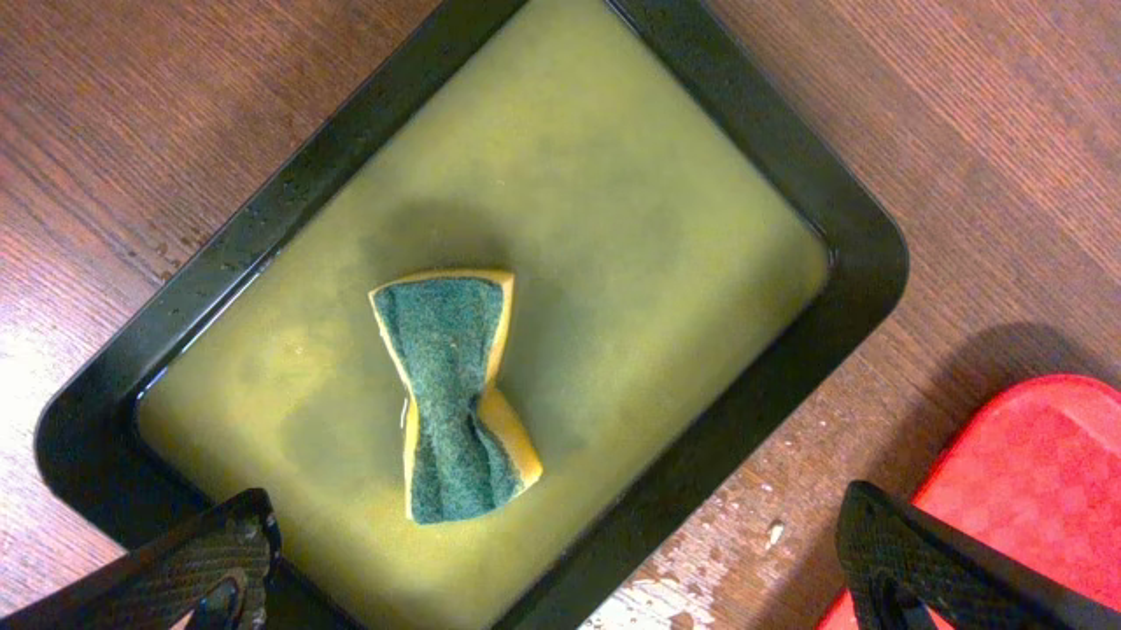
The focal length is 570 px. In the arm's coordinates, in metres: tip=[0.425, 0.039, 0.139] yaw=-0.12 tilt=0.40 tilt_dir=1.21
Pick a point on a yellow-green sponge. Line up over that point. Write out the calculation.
Yellow-green sponge: pixel (452, 394)
Going straight down, the gripper lands at: (524, 374)
Error right in the image ≈ -0.028 m
Error up in the image ≈ -0.002 m
Image right, in the arm's axes = (cos(yaw), sin(yaw)) = (cos(-0.12), sin(-0.12)) = (0.993, -0.120)
Image up, in the arm's axes = (-sin(yaw), cos(yaw)) = (0.120, 0.993)
Move = error right * image right + error up * image up = -0.028 * (0.993, -0.120) + (-0.002) * (0.120, 0.993) = (-0.028, 0.001) m
Target = tip + move = (0.425, 0.039) + (-0.028, 0.001) = (0.397, 0.040) m
Distance to move = sqrt((-0.028)^2 + 0.001^2) = 0.028 m
Lined up to begin with (within 0.02 m)? 0.028 >= 0.02, so no
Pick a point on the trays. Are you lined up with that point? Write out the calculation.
Trays: pixel (705, 448)
Going straight down, the gripper lands at: (524, 374)
Error right in the image ≈ 0.071 m
Error up in the image ≈ -0.028 m
Image right, in the arm's axes = (cos(yaw), sin(yaw)) = (cos(-0.12), sin(-0.12)) = (0.993, -0.120)
Image up, in the arm's axes = (-sin(yaw), cos(yaw)) = (0.120, 0.993)
Move = error right * image right + error up * image up = 0.071 * (0.993, -0.120) + (-0.028) * (0.120, 0.993) = (0.067, -0.036) m
Target = tip + move = (0.425, 0.039) + (0.067, -0.036) = (0.492, 0.003) m
Distance to move = sqrt(0.067^2 + (-0.036)^2) = 0.076 m
Lined up (within 0.02 m)? 0.076 >= 0.02, so no
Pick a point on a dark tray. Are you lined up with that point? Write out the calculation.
Dark tray: pixel (841, 228)
Going straight down, the gripper lands at: (524, 374)
Error right in the image ≈ 0.130 m
Error up in the image ≈ 0.062 m
Image right, in the arm's axes = (cos(yaw), sin(yaw)) = (cos(-0.12), sin(-0.12)) = (0.993, -0.120)
Image up, in the arm's axes = (-sin(yaw), cos(yaw)) = (0.120, 0.993)
Move = error right * image right + error up * image up = 0.130 * (0.993, -0.120) + 0.062 * (0.120, 0.993) = (0.137, 0.046) m
Target = tip + move = (0.425, 0.039) + (0.137, 0.046) = (0.562, 0.085) m
Distance to move = sqrt(0.137^2 + 0.046^2) = 0.145 m
Lined up (within 0.02 m)? 0.145 >= 0.02, so no
